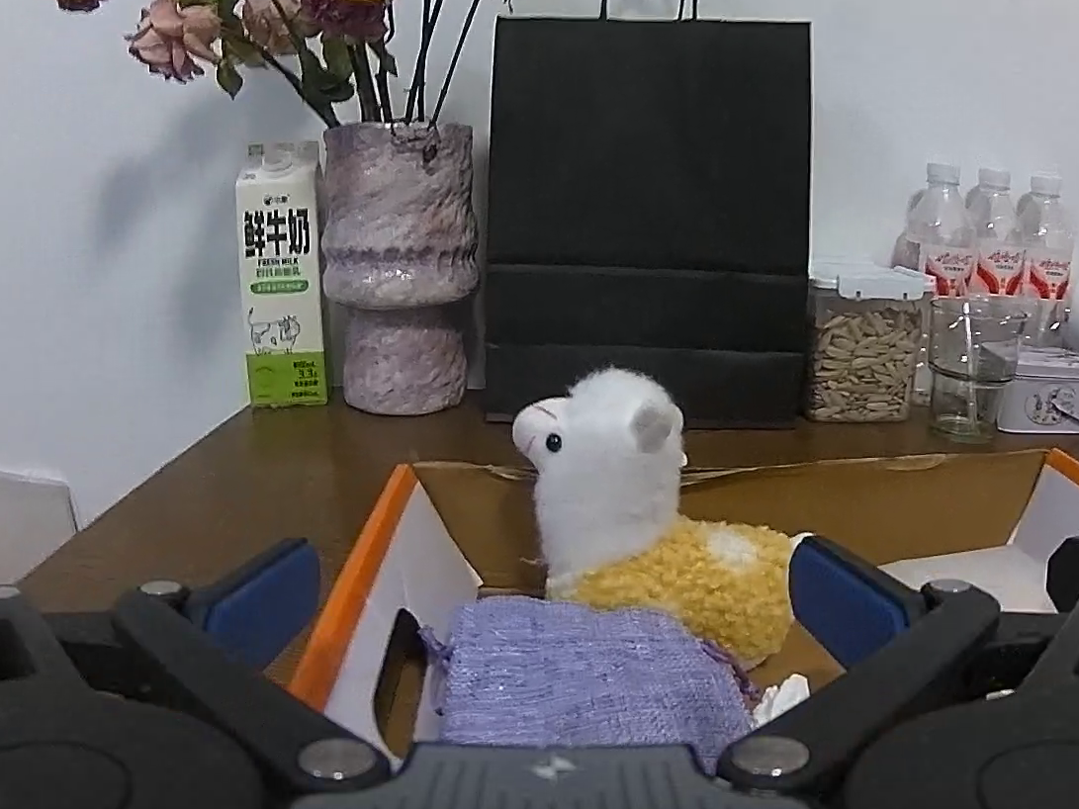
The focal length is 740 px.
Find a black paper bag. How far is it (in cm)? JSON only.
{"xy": [647, 223], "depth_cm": 56.5}
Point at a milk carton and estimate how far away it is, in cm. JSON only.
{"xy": [278, 223], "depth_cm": 59.8}
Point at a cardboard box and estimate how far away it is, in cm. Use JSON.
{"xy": [449, 535], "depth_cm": 33.1}
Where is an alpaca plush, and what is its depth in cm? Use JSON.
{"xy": [608, 459], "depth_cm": 26.2}
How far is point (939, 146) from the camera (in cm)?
63.2
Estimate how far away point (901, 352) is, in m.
0.576
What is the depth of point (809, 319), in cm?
58.4
